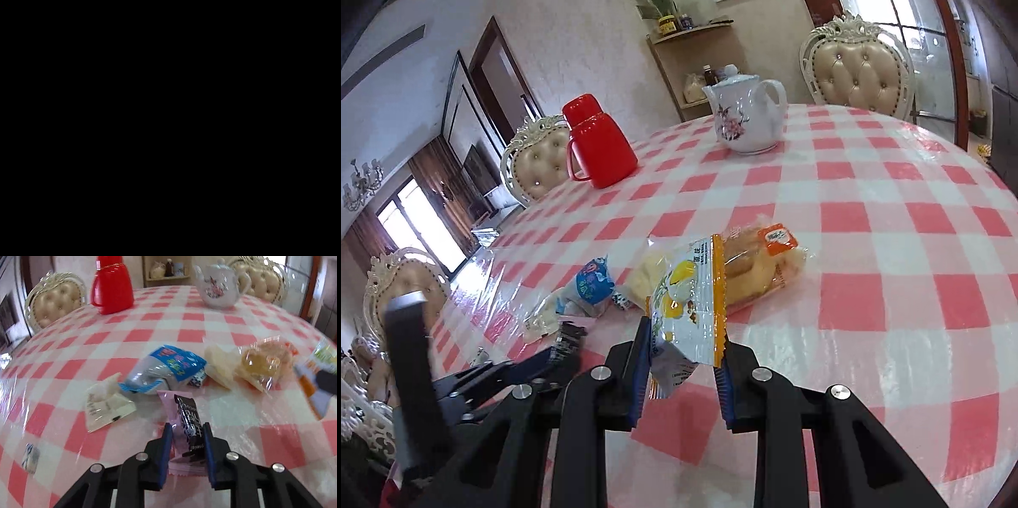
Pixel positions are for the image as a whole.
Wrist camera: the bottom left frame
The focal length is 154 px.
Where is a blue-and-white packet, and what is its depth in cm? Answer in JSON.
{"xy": [164, 371], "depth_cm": 15.7}
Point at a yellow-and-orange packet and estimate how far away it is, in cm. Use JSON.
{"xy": [310, 381], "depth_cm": 10.1}
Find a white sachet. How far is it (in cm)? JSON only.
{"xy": [106, 406], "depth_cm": 15.0}
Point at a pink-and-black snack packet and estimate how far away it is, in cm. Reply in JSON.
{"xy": [186, 426], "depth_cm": 10.9}
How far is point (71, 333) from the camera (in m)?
0.340
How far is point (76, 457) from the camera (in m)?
0.120
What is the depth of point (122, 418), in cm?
15.9
